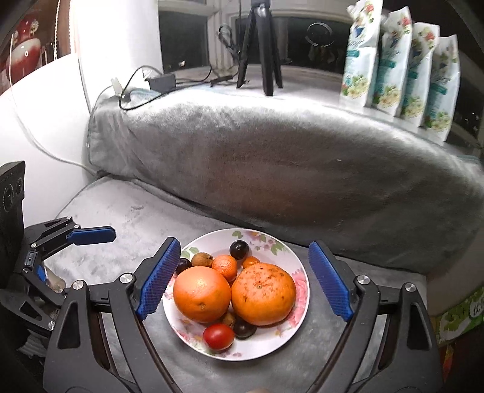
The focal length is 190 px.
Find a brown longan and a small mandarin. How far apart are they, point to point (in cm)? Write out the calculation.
Brown longan: pixel (202, 259), depth ≈ 22.2 cm
Small mandarin: pixel (224, 266), depth ≈ 21.5 cm
Difference in the image plane ≈ 2.9 cm
Depth difference = 22.2 - 21.5 = 0.7 cm
Straight-line distance = √(difference in the image plane² + depth difference²) = √(2.9² + 0.7²) = 3.0 cm
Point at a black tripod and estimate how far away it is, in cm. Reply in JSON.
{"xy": [264, 49], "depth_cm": 22.3}
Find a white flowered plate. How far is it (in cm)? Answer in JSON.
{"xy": [272, 241], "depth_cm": 24.8}
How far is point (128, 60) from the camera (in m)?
0.40
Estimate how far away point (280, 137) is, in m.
0.18
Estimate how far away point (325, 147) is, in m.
0.17
